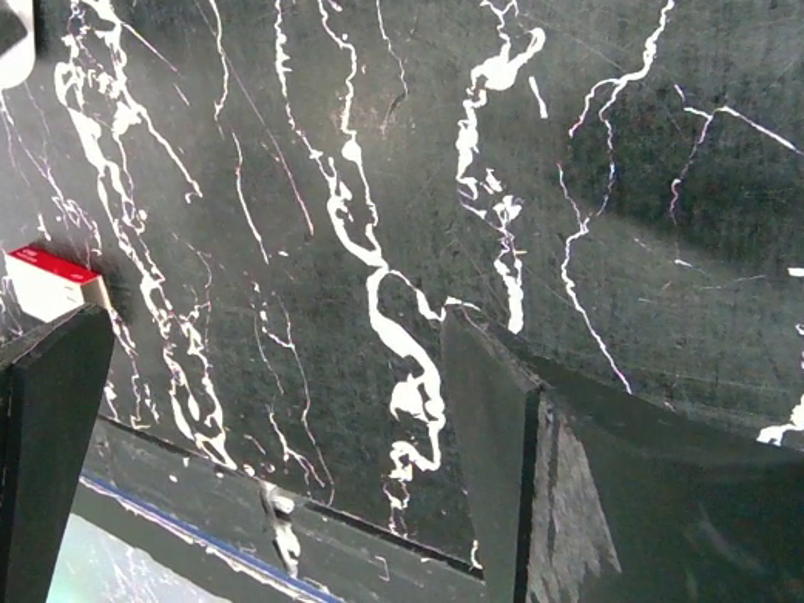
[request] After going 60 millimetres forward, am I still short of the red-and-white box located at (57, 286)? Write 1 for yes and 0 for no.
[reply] 1
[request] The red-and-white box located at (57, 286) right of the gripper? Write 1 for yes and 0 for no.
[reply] 0
